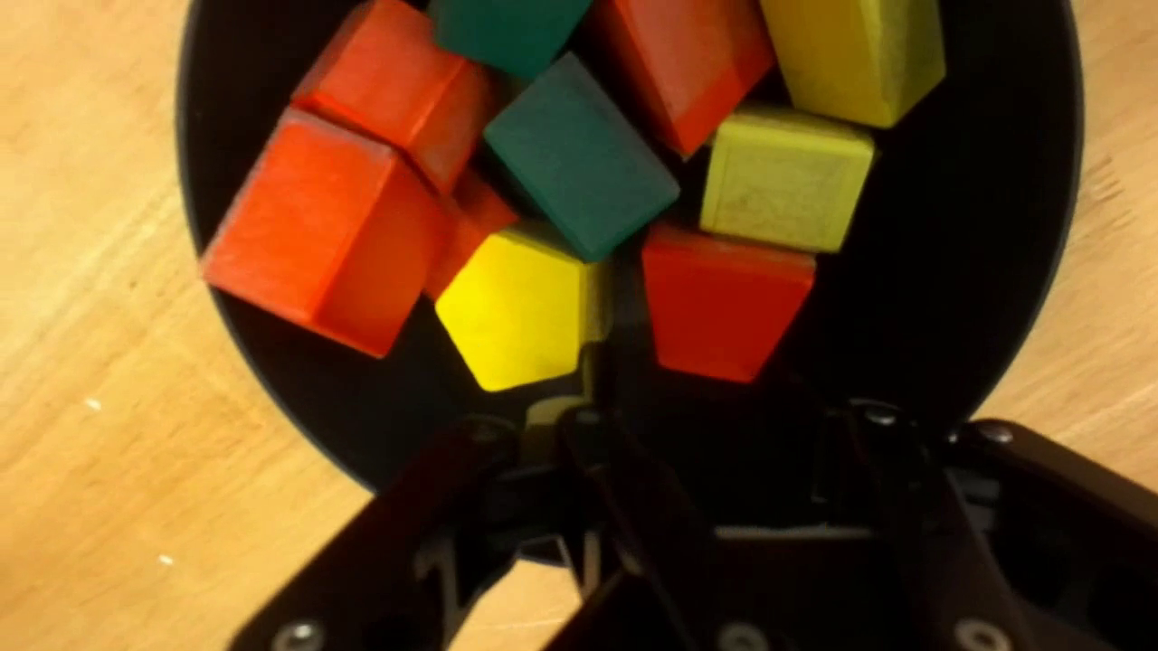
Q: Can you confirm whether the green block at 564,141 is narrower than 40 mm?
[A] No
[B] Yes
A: [B]
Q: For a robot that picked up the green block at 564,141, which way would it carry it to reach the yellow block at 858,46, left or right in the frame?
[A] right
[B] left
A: [A]
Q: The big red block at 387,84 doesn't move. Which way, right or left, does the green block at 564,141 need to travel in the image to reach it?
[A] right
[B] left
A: [B]
